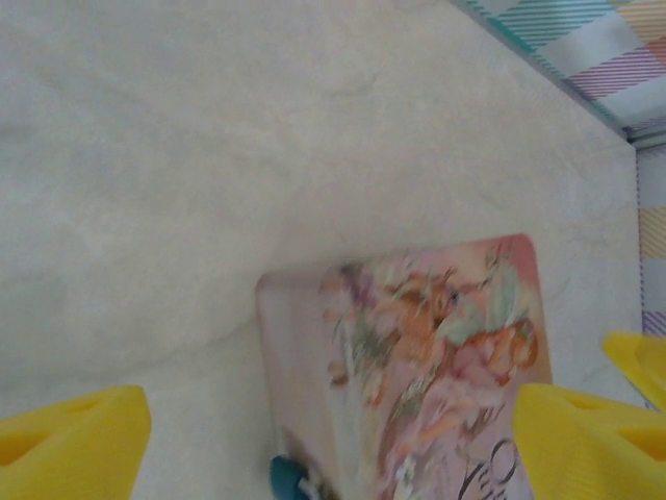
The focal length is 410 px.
<question>which one is more distant the point at 114,243 or the point at 477,250</question>
<answer>The point at 477,250</answer>
<question>The point at 398,245 and the point at 27,70: which of them is farther from the lens?</question>
<answer>The point at 398,245</answer>
<question>Depth check: which is nearer the camera, the point at 523,42 or the point at 350,224?</question>
<answer>The point at 350,224</answer>
<question>Range to the point at 274,476?</question>
<answer>235 mm</answer>
